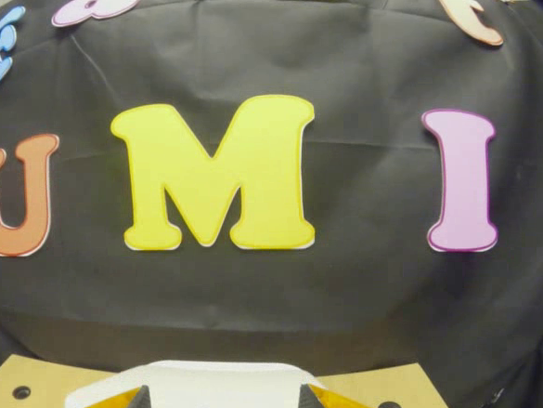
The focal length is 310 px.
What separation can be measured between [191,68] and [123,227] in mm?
353

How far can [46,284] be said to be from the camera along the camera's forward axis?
0.47 meters

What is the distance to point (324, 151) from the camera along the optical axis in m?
0.49

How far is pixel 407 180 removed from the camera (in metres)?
0.48

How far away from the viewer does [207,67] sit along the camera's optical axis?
1.555 feet

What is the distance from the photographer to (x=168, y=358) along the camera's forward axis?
0.51 metres

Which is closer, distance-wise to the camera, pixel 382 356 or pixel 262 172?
pixel 262 172

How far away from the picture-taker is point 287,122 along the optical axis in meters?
0.48

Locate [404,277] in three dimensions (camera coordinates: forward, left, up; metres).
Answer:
(0.497, -0.250, -0.139)

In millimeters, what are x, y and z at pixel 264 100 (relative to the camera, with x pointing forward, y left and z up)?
(478, 6, 200)

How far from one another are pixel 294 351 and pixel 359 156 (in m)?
0.43

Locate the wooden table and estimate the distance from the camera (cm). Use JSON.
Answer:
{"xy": [38, 393], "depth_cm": 37.2}

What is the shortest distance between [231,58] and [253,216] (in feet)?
1.08

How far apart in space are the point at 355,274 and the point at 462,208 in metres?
0.25

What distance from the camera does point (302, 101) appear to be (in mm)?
480

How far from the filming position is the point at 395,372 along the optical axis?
554 millimetres

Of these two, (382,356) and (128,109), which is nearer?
(128,109)

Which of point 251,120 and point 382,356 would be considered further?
point 382,356
